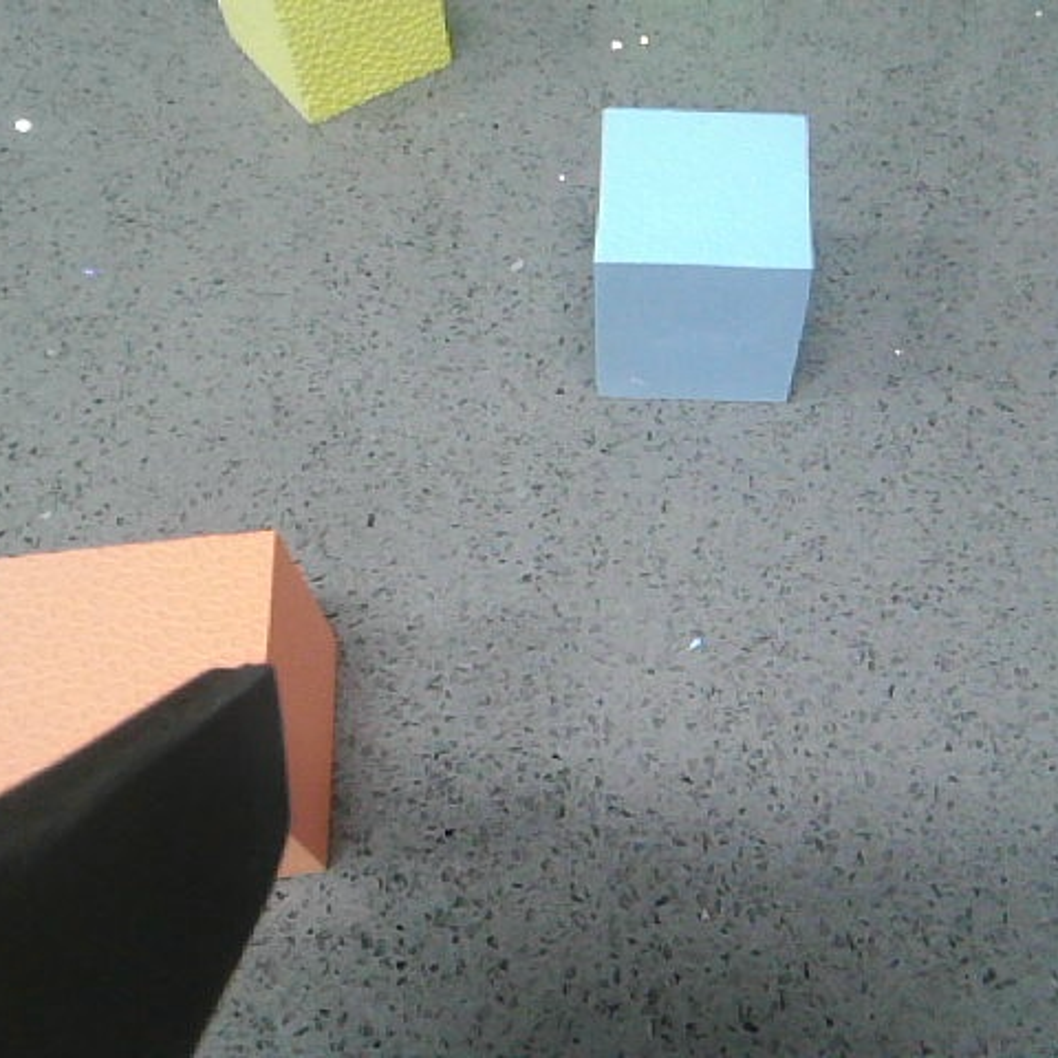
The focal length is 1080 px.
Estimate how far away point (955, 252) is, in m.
0.373
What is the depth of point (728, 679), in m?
0.287
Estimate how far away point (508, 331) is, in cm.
34.7
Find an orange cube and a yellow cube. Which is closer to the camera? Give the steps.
Orange cube: at (89, 633), depth ≈ 22.1 cm
Yellow cube: at (333, 54), depth ≈ 37.7 cm
Compare the depths: 22.1 < 37.7
Closer to the camera: orange cube
